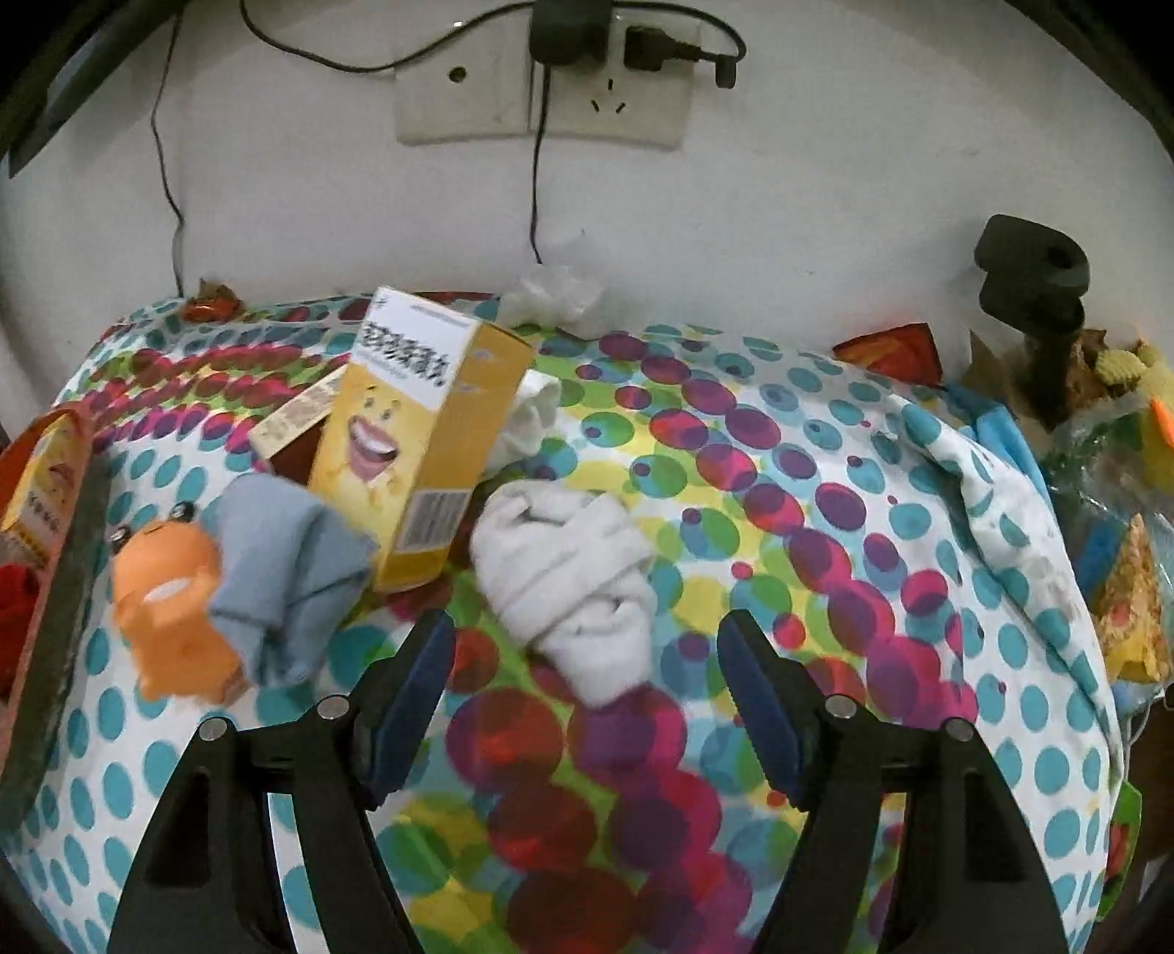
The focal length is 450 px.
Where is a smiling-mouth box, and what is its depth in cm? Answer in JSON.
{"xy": [419, 448], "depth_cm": 11.6}
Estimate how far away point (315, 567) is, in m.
0.10
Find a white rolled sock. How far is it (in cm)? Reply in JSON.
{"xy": [580, 580], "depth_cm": 12.0}
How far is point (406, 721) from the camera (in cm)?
7.5
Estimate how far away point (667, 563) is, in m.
0.16
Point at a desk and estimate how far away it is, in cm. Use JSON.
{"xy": [844, 529], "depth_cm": 17.6}
